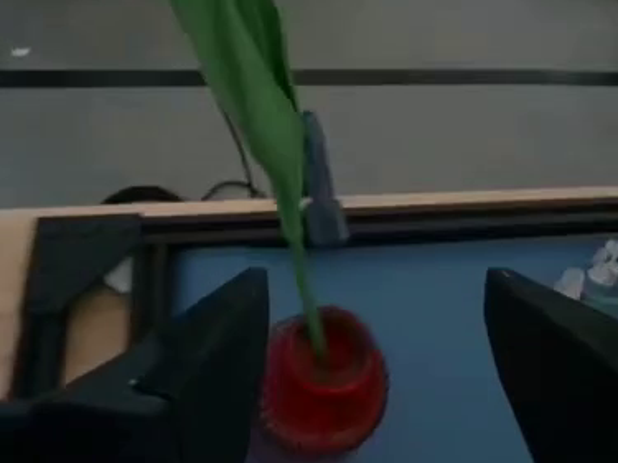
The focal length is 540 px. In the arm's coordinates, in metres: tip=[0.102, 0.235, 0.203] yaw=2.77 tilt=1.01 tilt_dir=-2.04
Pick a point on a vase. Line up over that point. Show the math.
Vase: at (322, 384)
Spot straight below the gripper: (314, 439)
Gap right in the image ≈ 0.001 m
Gap up in the image ≈ 0.017 m
Image right, in the arm's axes = (cos(yaw), sin(yaw)) = (cos(2.77), sin(2.77)) = (-0.932, 0.363)
Image up, in the arm's axes = (-sin(yaw), cos(yaw)) = (-0.363, -0.932)
Move = gap right × image right + gap up × image up = 0.001 × (-0.932, 0.363) + 0.017 × (-0.363, -0.932) = (-0.007, -0.015) m
Goal = tip + move = (0.102, 0.235) + (-0.007, -0.015) = (0.095, 0.220) m
Distance to move = √((-0.007)² + (-0.015)²) = 0.017 m
Lined up before the move (within 0.02 m)? 0.017 < 0.02, so yes
